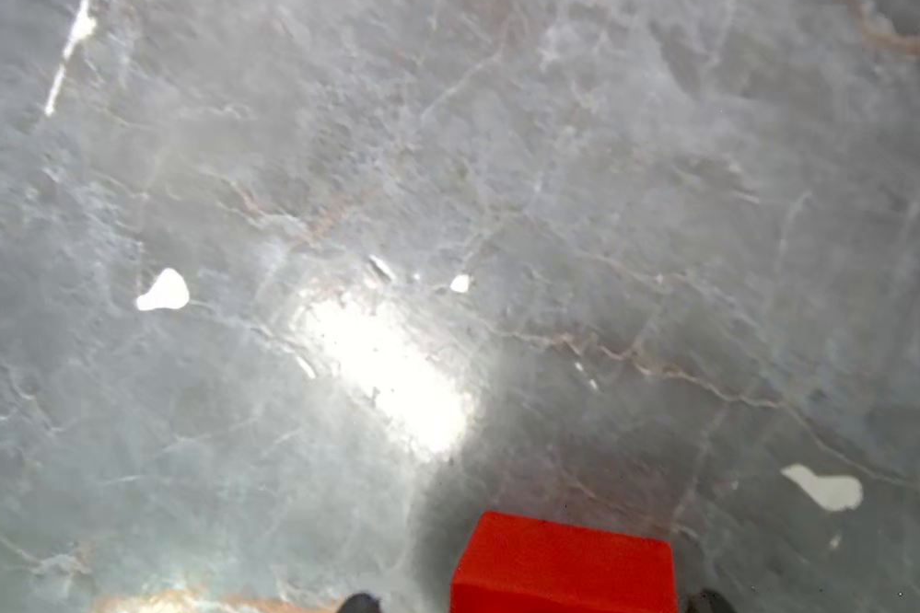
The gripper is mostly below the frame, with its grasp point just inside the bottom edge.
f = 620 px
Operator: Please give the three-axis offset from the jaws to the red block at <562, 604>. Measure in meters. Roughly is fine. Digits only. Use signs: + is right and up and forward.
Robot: 0.00, 0.01, -0.01
